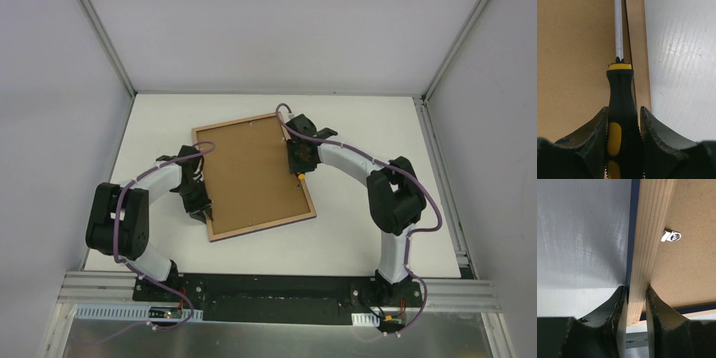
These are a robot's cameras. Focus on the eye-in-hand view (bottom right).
**Question:** Side of the metal turn clip located at x=671, y=236 with respect to the end effector: left or right? Answer in JSON.
**Answer:** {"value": "right"}

